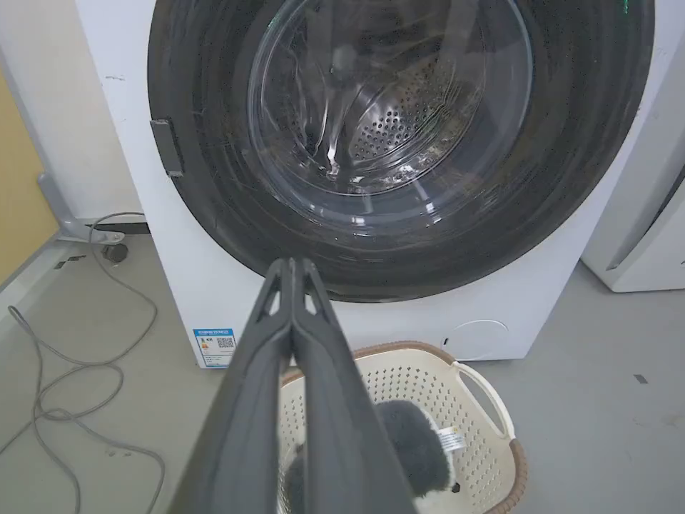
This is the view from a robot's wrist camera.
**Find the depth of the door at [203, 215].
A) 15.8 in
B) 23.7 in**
A

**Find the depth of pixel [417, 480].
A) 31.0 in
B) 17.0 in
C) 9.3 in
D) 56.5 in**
B

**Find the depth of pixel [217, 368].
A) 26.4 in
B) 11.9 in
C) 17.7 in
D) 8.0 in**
A

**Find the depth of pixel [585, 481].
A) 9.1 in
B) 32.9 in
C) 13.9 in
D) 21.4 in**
D

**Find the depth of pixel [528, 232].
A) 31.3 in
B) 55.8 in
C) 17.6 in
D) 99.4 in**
C

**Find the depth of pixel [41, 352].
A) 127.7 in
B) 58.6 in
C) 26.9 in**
C

